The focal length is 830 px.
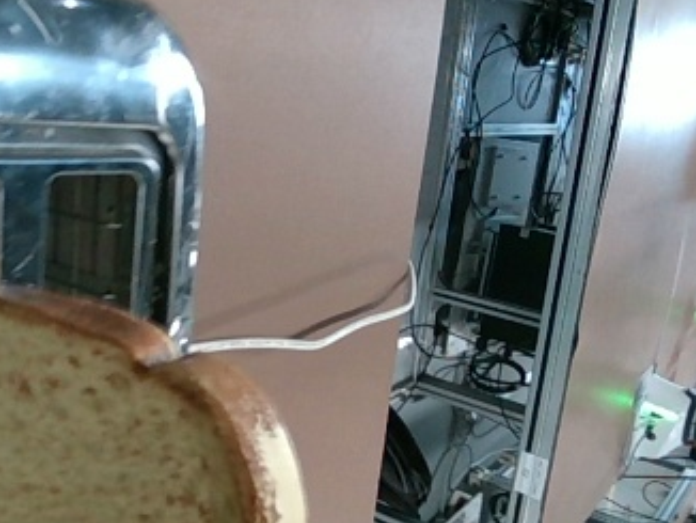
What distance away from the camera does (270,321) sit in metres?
0.629

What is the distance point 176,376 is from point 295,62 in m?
0.457

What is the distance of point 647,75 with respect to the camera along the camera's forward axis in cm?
135.2

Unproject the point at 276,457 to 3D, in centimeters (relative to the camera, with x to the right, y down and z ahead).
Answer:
(-1.4, 3.8, 15.7)

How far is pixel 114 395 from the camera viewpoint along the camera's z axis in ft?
0.547

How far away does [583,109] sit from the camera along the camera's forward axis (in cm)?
128.3

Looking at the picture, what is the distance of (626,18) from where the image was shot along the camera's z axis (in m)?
1.232

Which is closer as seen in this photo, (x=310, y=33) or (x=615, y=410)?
(x=310, y=33)

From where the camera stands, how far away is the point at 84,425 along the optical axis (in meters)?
0.171

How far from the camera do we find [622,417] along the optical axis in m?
1.754

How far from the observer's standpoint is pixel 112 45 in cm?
23.2

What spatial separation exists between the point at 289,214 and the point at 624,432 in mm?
1407

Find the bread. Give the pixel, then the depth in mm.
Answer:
[45, 479], 178 mm

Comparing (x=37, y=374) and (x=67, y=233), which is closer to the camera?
(x=37, y=374)

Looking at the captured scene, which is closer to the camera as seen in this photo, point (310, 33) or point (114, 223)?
point (114, 223)

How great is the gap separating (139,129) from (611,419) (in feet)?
5.227

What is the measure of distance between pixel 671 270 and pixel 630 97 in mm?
650

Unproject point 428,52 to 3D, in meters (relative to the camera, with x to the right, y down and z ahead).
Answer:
(0.070, -0.185, 0.742)
